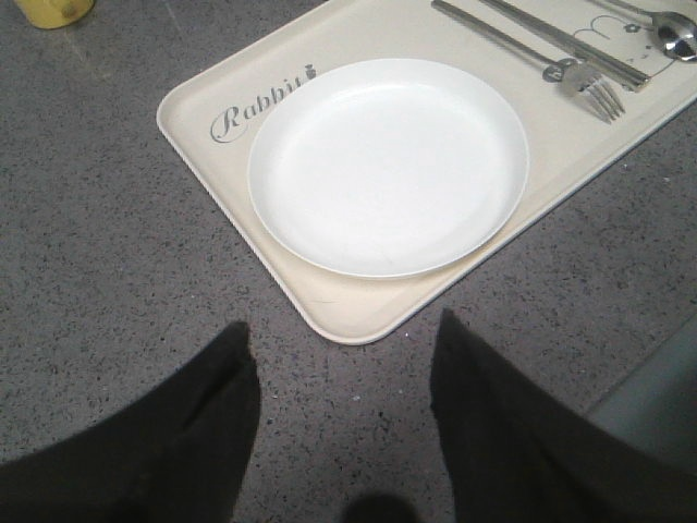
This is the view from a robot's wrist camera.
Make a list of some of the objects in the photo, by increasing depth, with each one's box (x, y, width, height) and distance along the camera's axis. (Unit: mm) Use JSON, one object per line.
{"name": "white plate", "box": [248, 59, 281, 219], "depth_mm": 364}
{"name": "silver fork", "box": [431, 0, 194, 123], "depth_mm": 379}
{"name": "beige tray", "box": [157, 0, 540, 344], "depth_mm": 415}

